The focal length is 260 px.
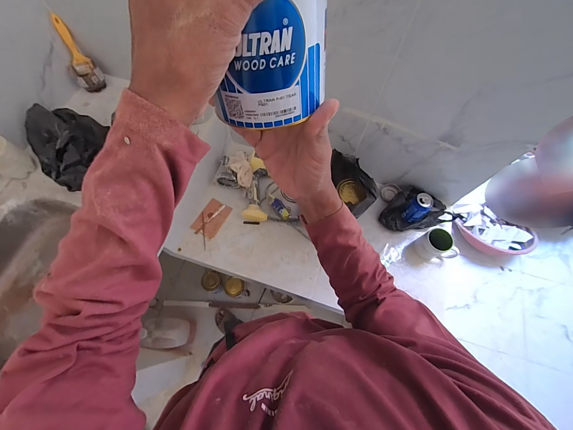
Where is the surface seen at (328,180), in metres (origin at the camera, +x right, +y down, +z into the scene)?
(0.051, -0.041, 0.306)

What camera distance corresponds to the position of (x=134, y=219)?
0.195m

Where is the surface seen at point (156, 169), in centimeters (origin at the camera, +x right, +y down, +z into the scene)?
(-9.0, -3.2, 17.8)

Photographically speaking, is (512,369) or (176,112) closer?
(176,112)

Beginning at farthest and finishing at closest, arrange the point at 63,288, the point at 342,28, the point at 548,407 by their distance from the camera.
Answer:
the point at 548,407 → the point at 342,28 → the point at 63,288

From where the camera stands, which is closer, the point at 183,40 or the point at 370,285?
the point at 183,40

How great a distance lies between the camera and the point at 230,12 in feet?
0.469

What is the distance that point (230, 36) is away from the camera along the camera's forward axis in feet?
0.498

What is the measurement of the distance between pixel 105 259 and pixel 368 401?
0.835 ft

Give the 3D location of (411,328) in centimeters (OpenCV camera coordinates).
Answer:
(15.5, 14.1, 31.8)

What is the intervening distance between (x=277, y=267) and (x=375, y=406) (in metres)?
0.645

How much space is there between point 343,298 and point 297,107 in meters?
0.319

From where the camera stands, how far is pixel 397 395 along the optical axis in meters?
0.234

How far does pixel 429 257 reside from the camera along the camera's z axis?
0.882m

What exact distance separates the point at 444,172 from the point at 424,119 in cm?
25.8

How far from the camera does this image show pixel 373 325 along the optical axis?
1.146ft

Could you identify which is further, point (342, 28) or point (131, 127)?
point (342, 28)

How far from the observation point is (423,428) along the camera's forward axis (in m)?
0.205

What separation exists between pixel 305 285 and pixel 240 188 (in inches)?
16.86

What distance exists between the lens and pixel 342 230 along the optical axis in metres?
0.350

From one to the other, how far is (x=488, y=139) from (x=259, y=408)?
0.883 meters

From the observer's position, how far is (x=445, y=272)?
152.0cm

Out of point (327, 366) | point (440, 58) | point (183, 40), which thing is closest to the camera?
point (183, 40)
